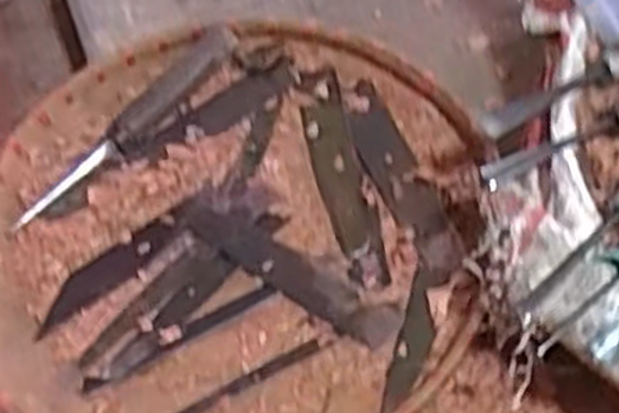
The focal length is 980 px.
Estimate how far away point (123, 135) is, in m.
0.583
